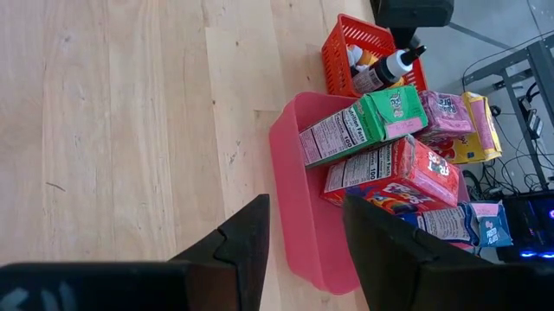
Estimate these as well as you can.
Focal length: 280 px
(1) Determine, in the wrist camera frame, whether the TCP must shift up or down to point straight at the tiny bottle.
A: up
B: down
Solution: A
(2) Give the along-axis distance from the fingertip plane to the red box located at (396, 174).
A: 0.377 m
B: 0.212 m
C: 0.119 m
Solution: C
(3) how much further does the gripper need to advance to be level with the tiny bottle
A: 0.240 m
B: 0.473 m
C: 0.930 m
Solution: A
(4) Give the lateral move that would center the gripper on the red box located at (396, 174).
A: 0.088 m right
B: 0.088 m left
Solution: A
(5) Left or right: where is the tiny bottle relative to the jaws?
A: left
B: right
Solution: B
